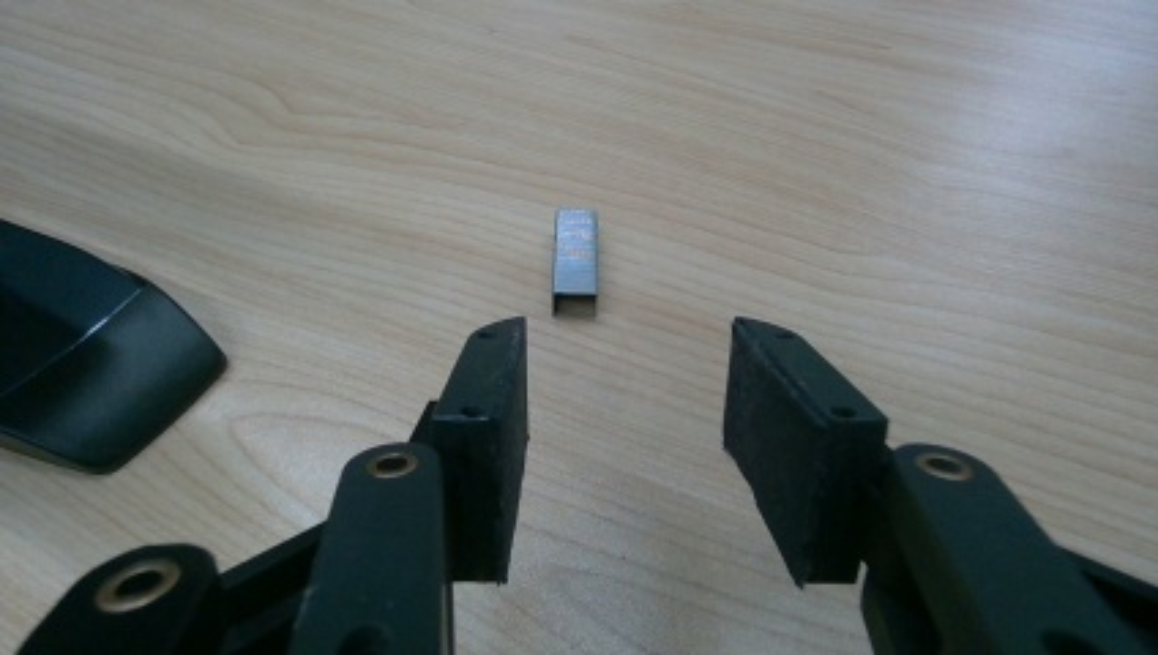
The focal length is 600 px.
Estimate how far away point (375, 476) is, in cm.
6.5
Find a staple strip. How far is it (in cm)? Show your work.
Position in the image: (574, 257)
Edges: (553, 260), (596, 260)
Span in the image = 596 - 553 = 43 px
Physical span ≈ 1.3 cm
Depth = focal length · physical span / span in the image = 600 · 1.3 / 43 = 18.1 cm
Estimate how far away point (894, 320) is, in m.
0.170
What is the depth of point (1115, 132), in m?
0.238
